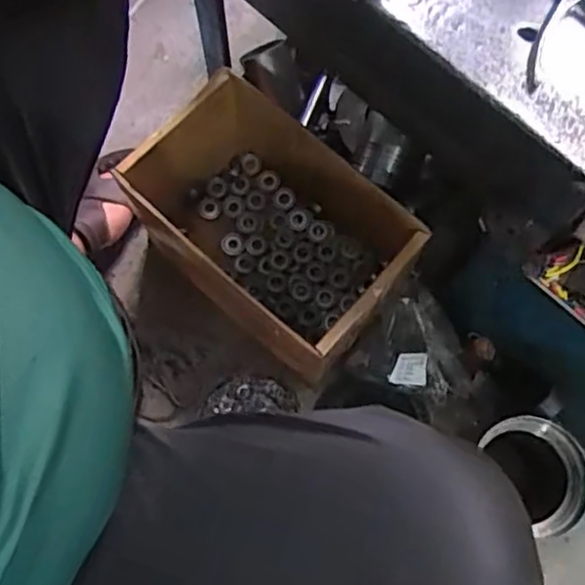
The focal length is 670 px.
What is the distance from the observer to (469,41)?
0.511m

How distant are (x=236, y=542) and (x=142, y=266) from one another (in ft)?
2.029

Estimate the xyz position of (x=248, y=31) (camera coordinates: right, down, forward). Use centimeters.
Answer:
(-7.1, -41.9, 106.5)

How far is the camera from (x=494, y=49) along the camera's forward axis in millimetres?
509

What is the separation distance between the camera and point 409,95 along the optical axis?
0.567m

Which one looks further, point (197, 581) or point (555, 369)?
point (555, 369)

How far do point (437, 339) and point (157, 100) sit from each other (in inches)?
22.25

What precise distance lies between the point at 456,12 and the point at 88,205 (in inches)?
21.61

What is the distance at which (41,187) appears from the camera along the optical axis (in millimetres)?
551

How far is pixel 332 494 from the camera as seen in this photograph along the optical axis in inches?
14.80

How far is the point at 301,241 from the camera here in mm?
905

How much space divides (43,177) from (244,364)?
417 millimetres

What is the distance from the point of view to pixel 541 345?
0.749 meters

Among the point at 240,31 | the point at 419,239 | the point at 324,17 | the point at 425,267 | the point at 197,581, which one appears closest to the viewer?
the point at 197,581

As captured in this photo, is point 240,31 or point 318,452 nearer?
point 318,452

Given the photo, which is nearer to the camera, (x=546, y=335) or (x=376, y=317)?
(x=546, y=335)

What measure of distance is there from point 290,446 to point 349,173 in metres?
0.414

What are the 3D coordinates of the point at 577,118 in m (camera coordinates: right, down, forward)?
(0.210, -0.128, 0.492)

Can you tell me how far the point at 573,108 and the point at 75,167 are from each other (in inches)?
15.45

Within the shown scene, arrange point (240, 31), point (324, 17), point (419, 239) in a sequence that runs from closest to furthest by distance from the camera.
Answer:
1. point (324, 17)
2. point (419, 239)
3. point (240, 31)

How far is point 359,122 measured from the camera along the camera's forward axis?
2.971 feet

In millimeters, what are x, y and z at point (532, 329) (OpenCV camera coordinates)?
(262, 41, 739)

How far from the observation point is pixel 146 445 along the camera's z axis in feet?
1.571
